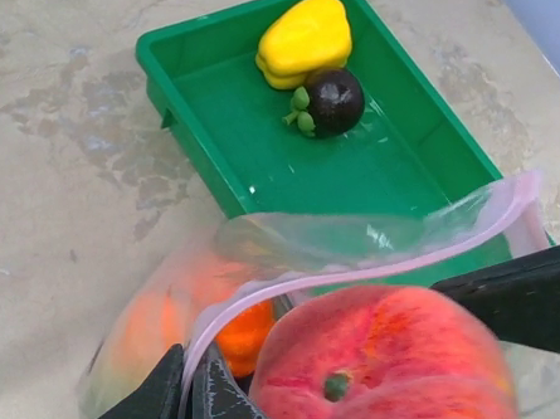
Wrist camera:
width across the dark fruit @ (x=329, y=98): 67 mm
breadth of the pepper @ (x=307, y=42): 61 mm
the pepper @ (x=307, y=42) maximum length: 94 mm
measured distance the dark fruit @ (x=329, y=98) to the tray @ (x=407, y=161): 121 mm
